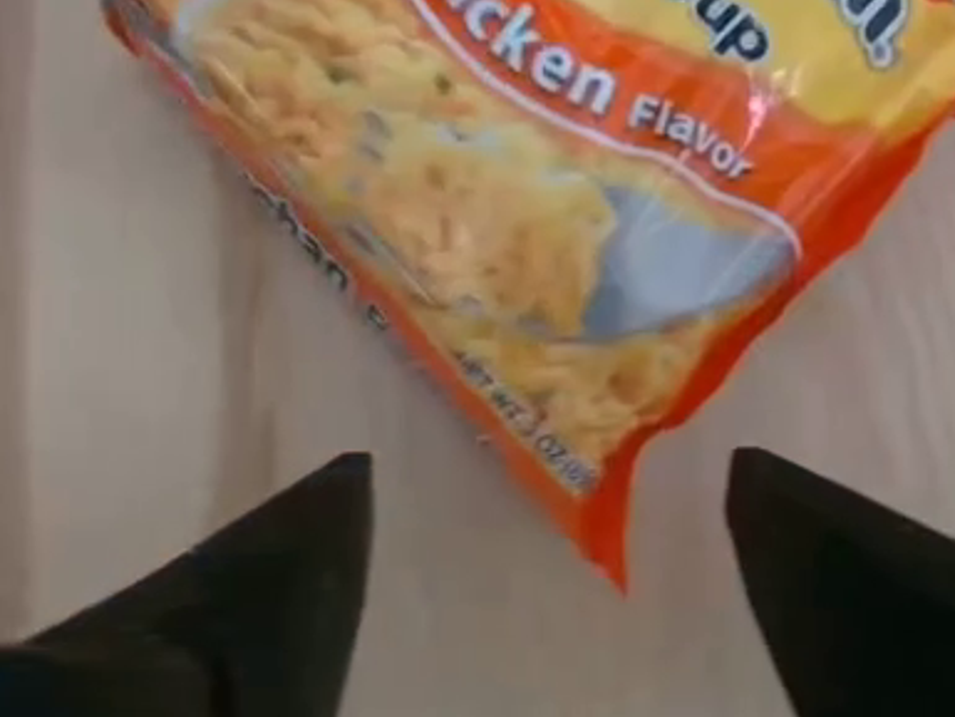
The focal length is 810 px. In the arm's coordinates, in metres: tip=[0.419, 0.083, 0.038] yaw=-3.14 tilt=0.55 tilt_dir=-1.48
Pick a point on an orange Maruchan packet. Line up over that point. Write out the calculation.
Orange Maruchan packet: at (574, 105)
Going straight down, the gripper lands at: (543, 483)
Offset right in the picture: about 0.005 m
Offset up in the picture: about 0.060 m
Picture right, in the arm's axes = (cos(yaw), sin(yaw)) = (cos(-3.14), sin(-3.14)) = (-1.000, -0.002)
Picture up, in the arm's axes = (-sin(yaw), cos(yaw)) = (0.002, -1.000)
Move = offset right * picture right + offset up * picture up = 0.005 * (-1.000, -0.002) + 0.060 * (0.002, -1.000) = (-0.005, -0.060) m
New position = tip + move = (0.419, 0.083) + (-0.005, -0.060) = (0.414, 0.023) m
Length of the move = sqrt((-0.005)^2 + (-0.060)^2) = 0.060 m
Lined up to begin with (within 0.02 m)? 0.060 >= 0.02, so no
